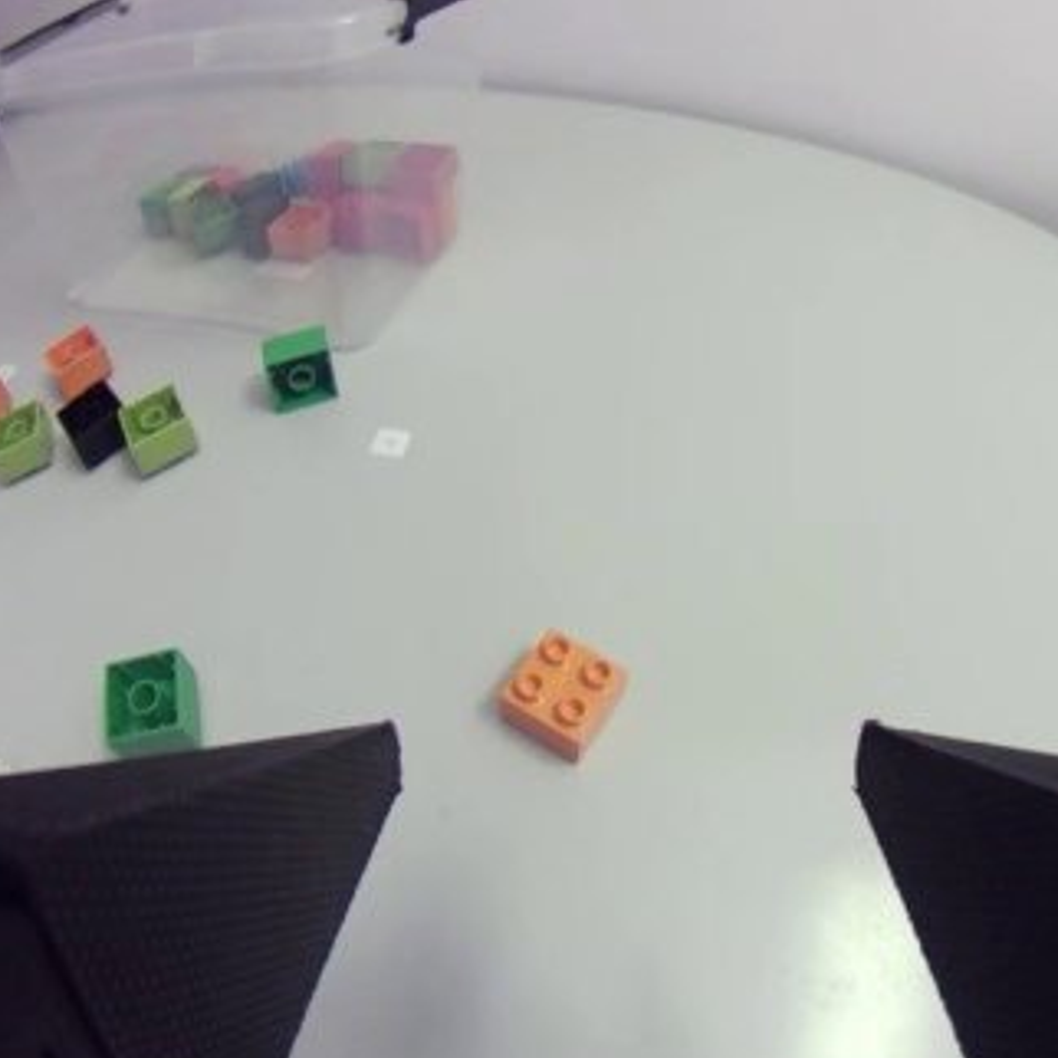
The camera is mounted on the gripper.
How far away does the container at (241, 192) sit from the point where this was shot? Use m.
Approx. 0.273 meters
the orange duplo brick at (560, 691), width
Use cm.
Approx. 3.3 centimeters
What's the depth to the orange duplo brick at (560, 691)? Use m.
Approx. 0.240 meters
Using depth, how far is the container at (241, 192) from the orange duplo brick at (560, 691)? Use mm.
Approx. 258 millimeters
